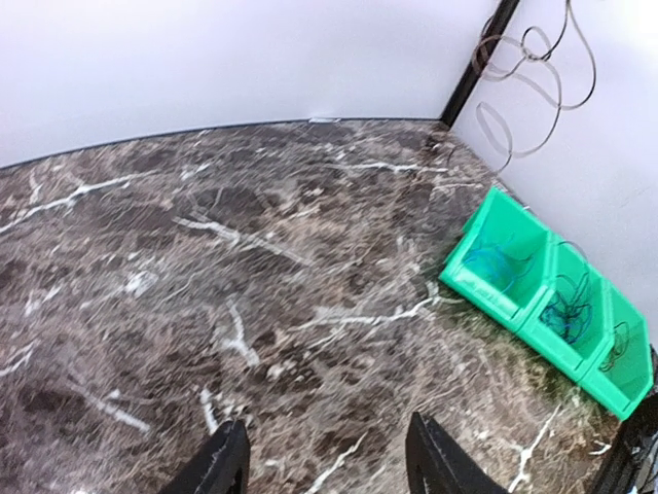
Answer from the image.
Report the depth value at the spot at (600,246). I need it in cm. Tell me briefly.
From where the picture was taken, the spot at (600,246) is about 57.8 cm away.
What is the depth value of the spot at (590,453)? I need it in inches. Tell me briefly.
The spot at (590,453) has a depth from the camera of 12.2 in.
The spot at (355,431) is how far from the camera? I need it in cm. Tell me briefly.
Along the camera's viewing axis, the spot at (355,431) is 28.2 cm out.
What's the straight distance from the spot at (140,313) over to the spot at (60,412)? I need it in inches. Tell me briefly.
The spot at (60,412) lies at a distance from the spot at (140,313) of about 4.7 in.
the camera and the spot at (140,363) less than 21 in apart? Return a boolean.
true
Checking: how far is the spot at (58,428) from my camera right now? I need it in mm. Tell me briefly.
The spot at (58,428) is at a depth of 206 mm.
